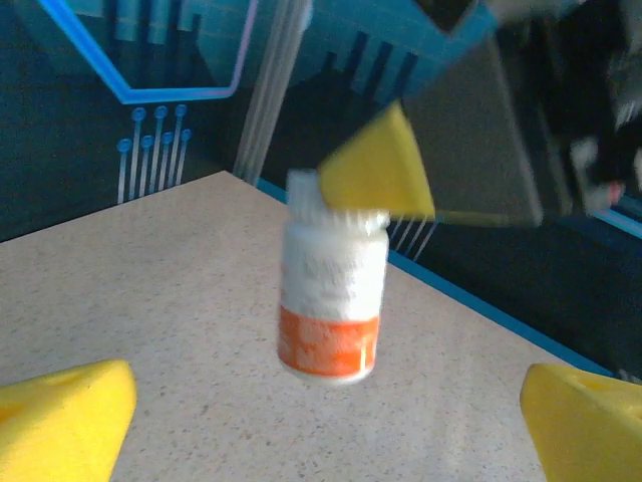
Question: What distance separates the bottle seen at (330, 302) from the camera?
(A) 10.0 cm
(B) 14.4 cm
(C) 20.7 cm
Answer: (B) 14.4 cm

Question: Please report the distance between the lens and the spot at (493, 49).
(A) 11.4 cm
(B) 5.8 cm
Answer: (A) 11.4 cm

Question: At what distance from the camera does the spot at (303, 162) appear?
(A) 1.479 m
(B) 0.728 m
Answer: (B) 0.728 m

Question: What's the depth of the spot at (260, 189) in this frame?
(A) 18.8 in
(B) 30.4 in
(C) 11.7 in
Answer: (B) 30.4 in

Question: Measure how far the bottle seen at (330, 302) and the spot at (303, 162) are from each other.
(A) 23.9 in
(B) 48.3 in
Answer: (A) 23.9 in

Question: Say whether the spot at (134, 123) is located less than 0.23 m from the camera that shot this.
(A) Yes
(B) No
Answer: (B) No

